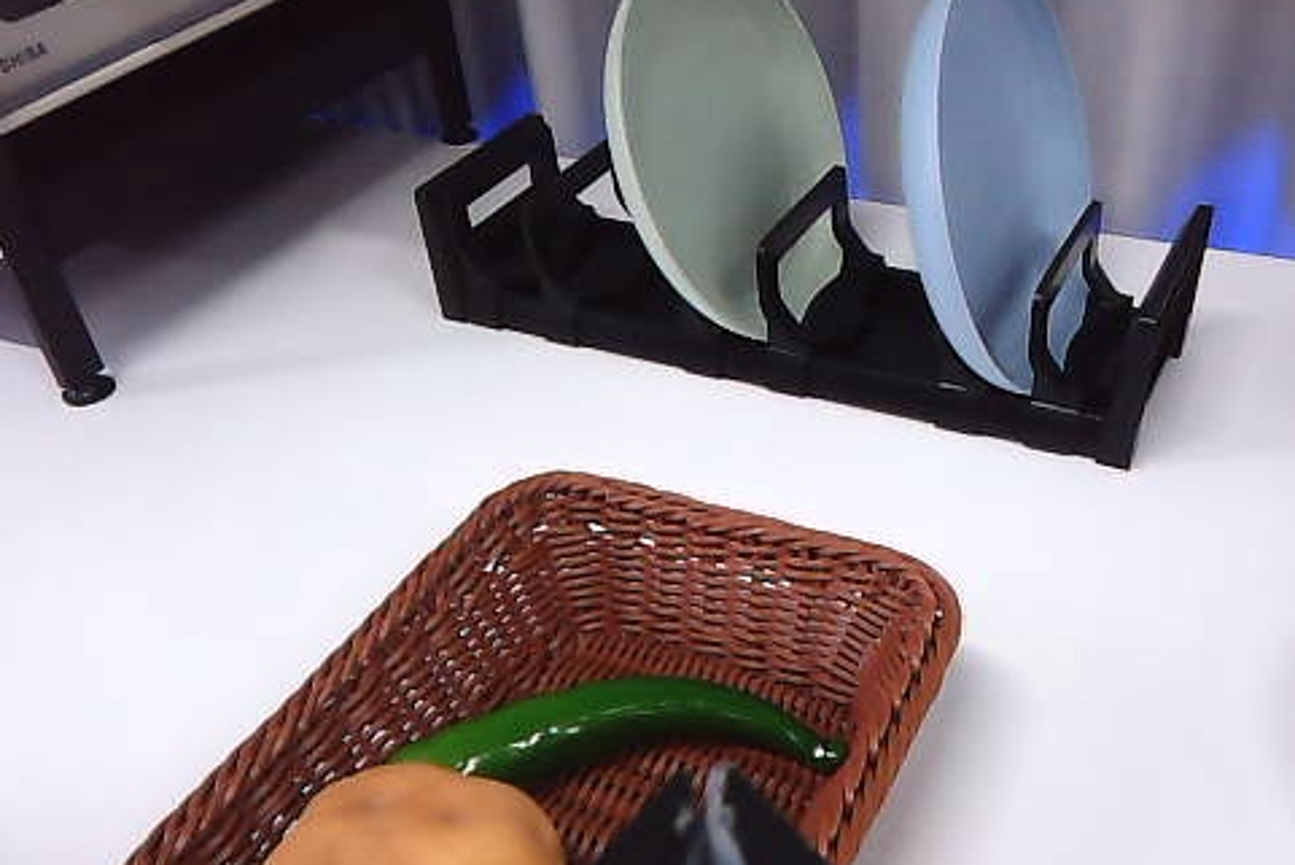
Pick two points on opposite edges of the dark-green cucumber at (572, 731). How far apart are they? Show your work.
Actual size: about 13.3 cm
Edges: (420, 738), (799, 721)
Size in pixels = sqrt((799 - 420)^2 + (738 - 721)^2) = 379 px
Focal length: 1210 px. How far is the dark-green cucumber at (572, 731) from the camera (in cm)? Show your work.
Depth = focal length * actual size / size in pixels = 1210 * 13.3 / 379 = 42.5 cm
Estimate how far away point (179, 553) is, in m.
0.585
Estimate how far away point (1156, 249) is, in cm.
75.1
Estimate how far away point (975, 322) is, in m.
0.556
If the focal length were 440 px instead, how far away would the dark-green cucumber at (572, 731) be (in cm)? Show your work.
Depth = focal length * actual size / size in pixels = 440 * 13.3 / 379 = 15.4 cm
